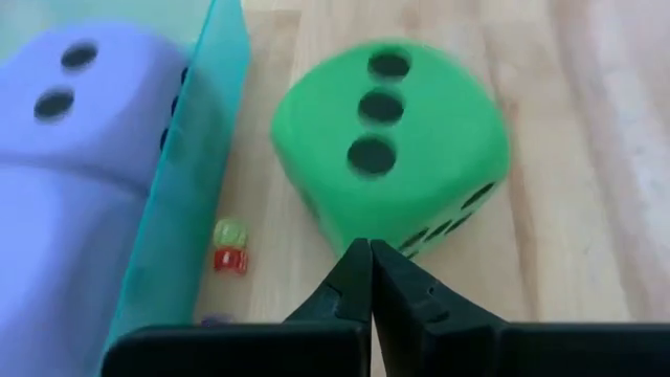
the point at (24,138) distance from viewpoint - 0.13 metres
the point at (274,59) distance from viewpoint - 0.25 metres
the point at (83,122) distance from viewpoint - 0.13 metres
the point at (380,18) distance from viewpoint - 0.26 metres
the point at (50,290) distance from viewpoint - 0.11 metres
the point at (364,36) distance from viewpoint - 0.25 metres
